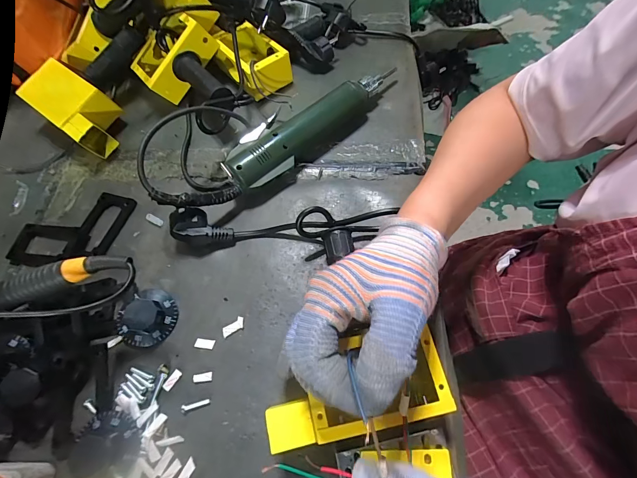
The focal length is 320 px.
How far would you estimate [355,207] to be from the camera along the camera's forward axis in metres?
0.34

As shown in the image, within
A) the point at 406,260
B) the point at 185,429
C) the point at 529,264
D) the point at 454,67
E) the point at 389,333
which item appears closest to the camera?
the point at 389,333

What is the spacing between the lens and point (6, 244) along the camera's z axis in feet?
1.15

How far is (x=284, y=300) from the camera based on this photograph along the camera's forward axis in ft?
0.99

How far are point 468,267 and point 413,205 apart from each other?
0.603ft

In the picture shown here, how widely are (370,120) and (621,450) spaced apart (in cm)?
38.6

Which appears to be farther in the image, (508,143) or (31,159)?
(31,159)

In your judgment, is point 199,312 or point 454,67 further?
point 454,67

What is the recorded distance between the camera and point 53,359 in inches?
10.61

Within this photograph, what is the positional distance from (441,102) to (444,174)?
4.292 ft

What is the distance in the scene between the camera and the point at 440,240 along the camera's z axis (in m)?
0.20

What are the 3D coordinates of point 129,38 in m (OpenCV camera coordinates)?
(-0.239, -0.254, 0.394)

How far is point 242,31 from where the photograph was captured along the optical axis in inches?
16.99

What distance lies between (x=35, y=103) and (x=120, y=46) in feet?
0.40

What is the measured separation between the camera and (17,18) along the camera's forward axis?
381mm

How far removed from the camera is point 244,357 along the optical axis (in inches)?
11.14

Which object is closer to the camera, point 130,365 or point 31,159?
point 130,365

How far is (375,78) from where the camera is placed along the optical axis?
1.246 ft

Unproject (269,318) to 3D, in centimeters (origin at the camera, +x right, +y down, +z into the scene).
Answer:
(-4.4, 7.1, 29.6)

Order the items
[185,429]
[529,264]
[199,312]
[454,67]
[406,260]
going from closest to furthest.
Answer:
[406,260] → [185,429] → [199,312] → [529,264] → [454,67]

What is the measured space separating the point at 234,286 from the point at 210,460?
0.14 meters

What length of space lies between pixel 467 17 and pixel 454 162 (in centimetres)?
165.9

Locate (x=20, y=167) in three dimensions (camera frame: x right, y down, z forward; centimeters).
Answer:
(-36.5, -8.9, 39.4)
